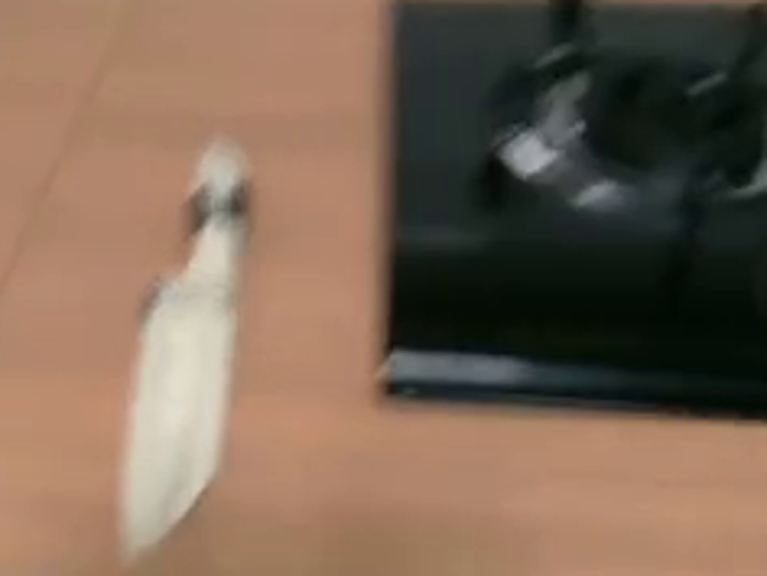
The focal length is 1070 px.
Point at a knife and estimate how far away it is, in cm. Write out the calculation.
Location: (186, 327)
Edges: (141, 345), (231, 356)
Size in the image = √((231 - 141)² + (356 - 345)²) = 91 px
True size ≈ 3.9 cm
Depth = focal length · true size / size in the image = 1070 · 3.9 / 91 = 45.9 cm
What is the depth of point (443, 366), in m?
0.46
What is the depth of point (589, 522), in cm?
40.3
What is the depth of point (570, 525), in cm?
40.2
